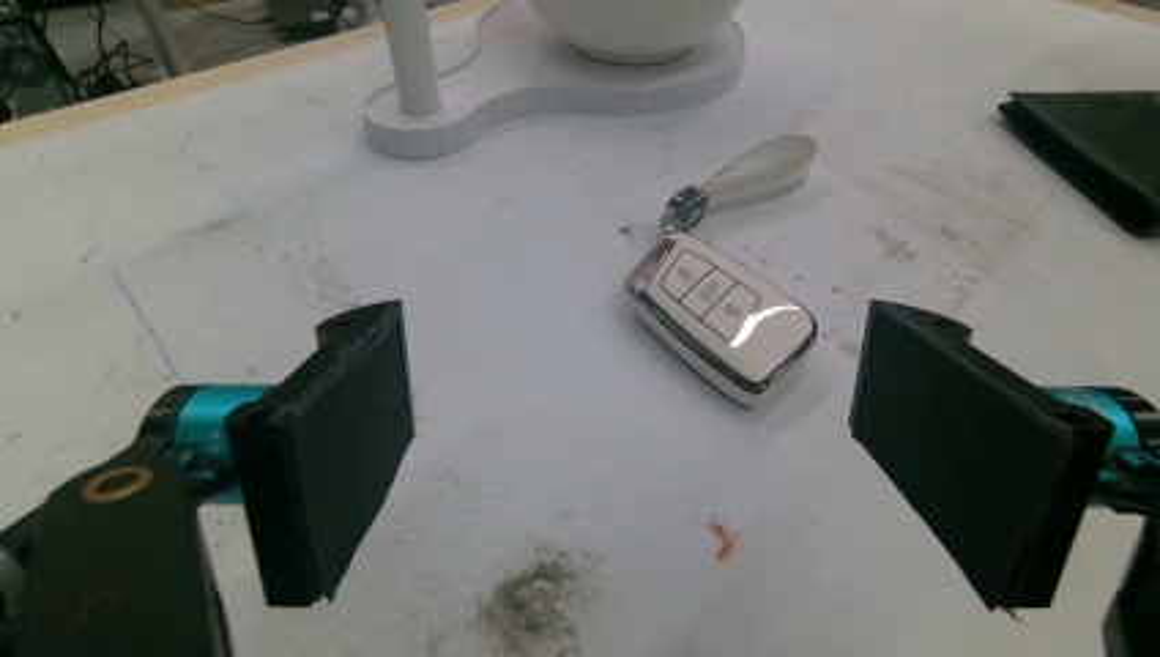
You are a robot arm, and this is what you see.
Prompt: Distance between the key fob at column 731, row 321 and the wallet at column 1090, row 130 please
Tell me briefly.
Response: ~25.2 centimetres

Prompt: So how long's the key fob? Tell me briefly.
Response: Estimated 6.3 centimetres.

Prompt: How far from the camera would you say the key fob is? Tell me briefly.
Response: It's roughly 20.0 centimetres from the lens.

Prompt: For a two-finger grasp, how wide is the key fob? Tell me briefly.
Response: My estimate is 3.9 centimetres.

Prompt: What's the depth to the wallet at column 1090, row 130? Tell me briefly.
Response: It's roughly 30.0 centimetres from the lens.

